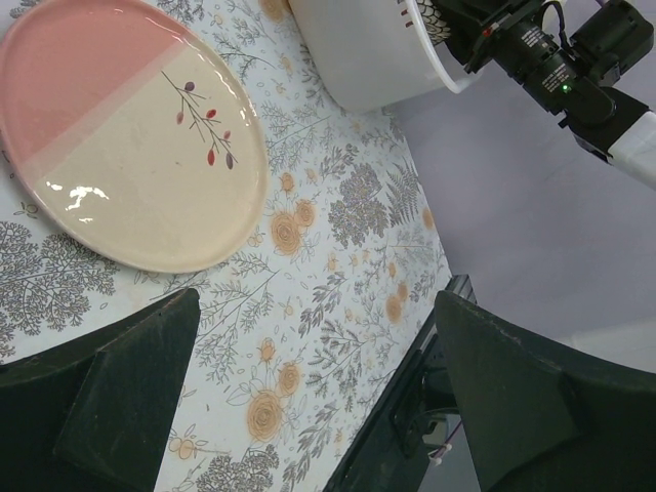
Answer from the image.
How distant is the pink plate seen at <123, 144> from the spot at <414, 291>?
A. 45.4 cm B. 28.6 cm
A
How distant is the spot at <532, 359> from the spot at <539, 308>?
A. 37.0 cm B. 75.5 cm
B
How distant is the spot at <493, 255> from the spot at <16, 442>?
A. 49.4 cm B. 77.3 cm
B
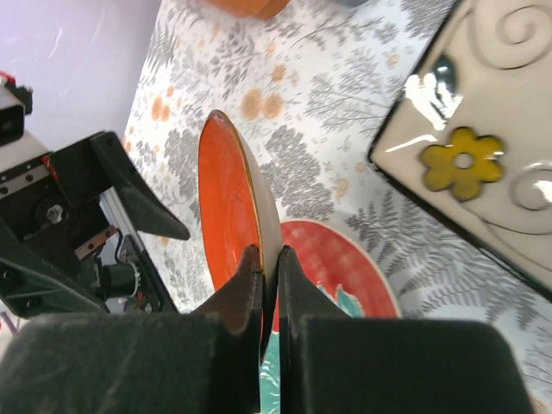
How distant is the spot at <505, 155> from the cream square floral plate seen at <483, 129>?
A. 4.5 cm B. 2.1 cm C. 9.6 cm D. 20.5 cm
B
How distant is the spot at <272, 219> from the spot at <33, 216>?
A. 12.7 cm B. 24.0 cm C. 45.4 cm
B
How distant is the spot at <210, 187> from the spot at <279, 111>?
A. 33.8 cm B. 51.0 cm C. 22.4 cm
C
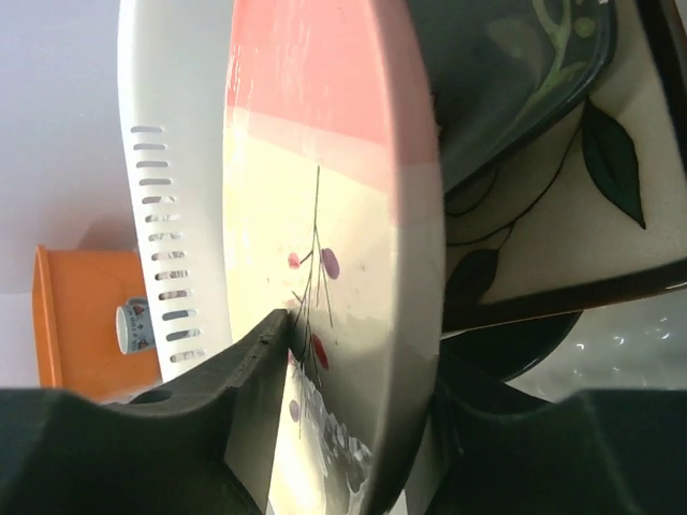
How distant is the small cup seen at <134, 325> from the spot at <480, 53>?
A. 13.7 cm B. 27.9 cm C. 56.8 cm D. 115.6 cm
C
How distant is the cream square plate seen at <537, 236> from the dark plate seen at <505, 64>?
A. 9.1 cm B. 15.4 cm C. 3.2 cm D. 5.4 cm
D
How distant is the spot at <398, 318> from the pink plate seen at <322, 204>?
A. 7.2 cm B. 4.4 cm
B
